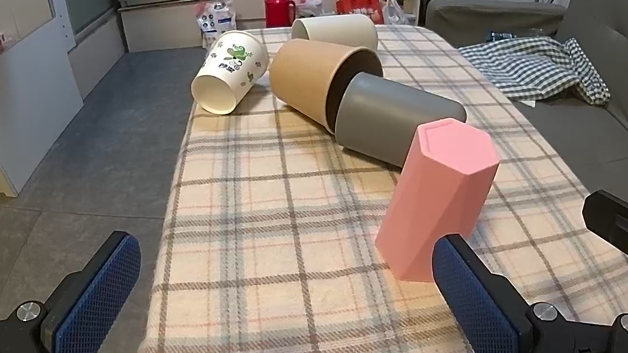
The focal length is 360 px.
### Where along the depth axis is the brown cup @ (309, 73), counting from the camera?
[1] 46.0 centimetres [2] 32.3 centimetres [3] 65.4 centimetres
2

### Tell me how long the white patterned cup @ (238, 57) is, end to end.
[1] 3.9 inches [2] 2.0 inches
1

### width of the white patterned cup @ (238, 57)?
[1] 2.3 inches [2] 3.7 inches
1

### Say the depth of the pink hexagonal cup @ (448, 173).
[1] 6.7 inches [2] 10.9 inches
1

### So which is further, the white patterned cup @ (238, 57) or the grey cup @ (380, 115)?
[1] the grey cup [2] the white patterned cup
2

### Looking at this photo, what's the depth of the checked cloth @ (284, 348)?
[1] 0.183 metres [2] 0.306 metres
1

